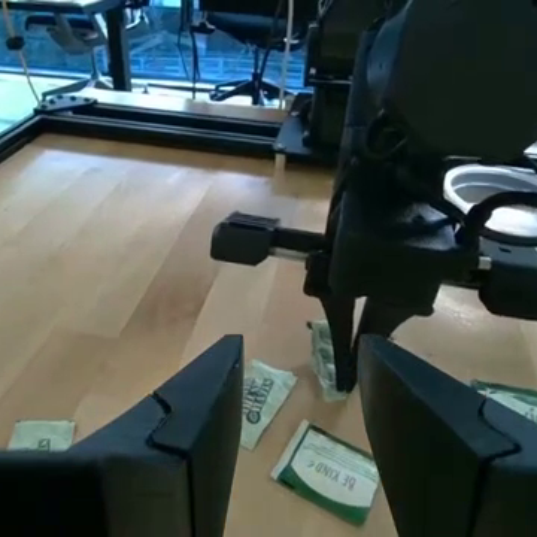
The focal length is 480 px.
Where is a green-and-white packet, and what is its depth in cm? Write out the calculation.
Pixel: (38, 434)
Edge pixels: (12, 436), (72, 436)
Size in the image = 72 - 12 = 60 px
True size ≈ 3.3 cm
Depth = focal length × true size / size in the image = 480 × 3.3 / 60 = 26.4 cm
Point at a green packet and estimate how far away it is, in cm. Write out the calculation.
Pixel: (325, 469)
Edge pixels: (285, 449), (374, 496)
Size in the image = √((374 - 285)² + (496 - 449)²) = 101 px
True size ≈ 5.2 cm
Depth = focal length × true size / size in the image = 480 × 5.2 / 101 = 24.7 cm
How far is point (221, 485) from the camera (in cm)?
7.8
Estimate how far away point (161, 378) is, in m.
0.31
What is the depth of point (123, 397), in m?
0.30
